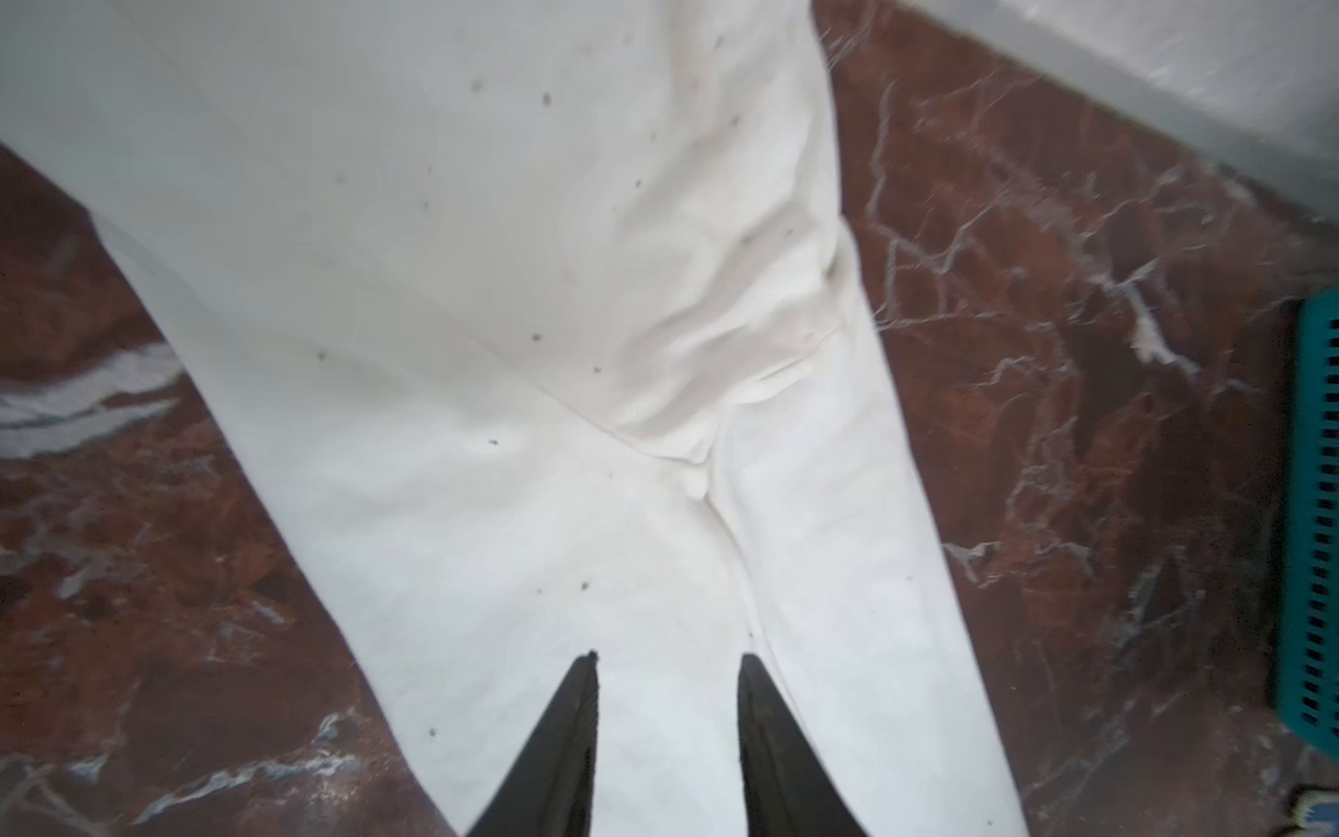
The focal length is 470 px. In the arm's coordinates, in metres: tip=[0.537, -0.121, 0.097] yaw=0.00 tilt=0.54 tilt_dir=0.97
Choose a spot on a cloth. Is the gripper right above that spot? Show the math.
Cloth: at (506, 290)
Where the gripper would land: (592, 564)
Offset right in the picture ~ -0.028 m
Offset up in the picture ~ 0.088 m
Picture right, in the arm's axes = (cos(yaw), sin(yaw)) = (cos(0.00), sin(0.00)) = (1.000, 0.000)
Picture up, in the arm's axes = (-sin(yaw), cos(yaw)) = (0.000, 1.000)
Move = offset right * picture right + offset up * picture up = -0.028 * (1.000, 0.000) + 0.088 * (0.000, 1.000) = (-0.028, 0.088) m
Goal = tip + move = (0.537, -0.121) + (-0.028, 0.088) = (0.509, -0.033) m
Distance to move = sqrt((-0.028)**2 + 0.088**2) = 0.092 m
Lined up (within 0.02 m)? 0.092 >= 0.02, so no
